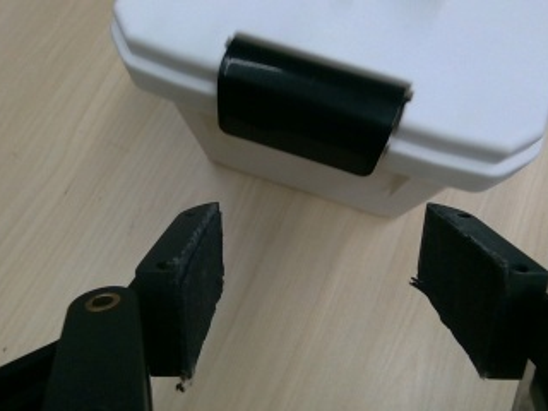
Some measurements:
> I'd like the distance from the camera to the spot at pixel (425, 370).
9.6 inches
> Depth estimate for the spot at pixel (502, 50), please.
5.4 inches
> Which one is farther, camera-wise: the spot at pixel (266, 120) or the spot at pixel (389, 230)?
the spot at pixel (389, 230)
> The spot at pixel (208, 77) and the spot at pixel (257, 303): which one is nearer to the camera?
the spot at pixel (208, 77)
> Camera distance of the spot at pixel (302, 365)?
9.7 inches
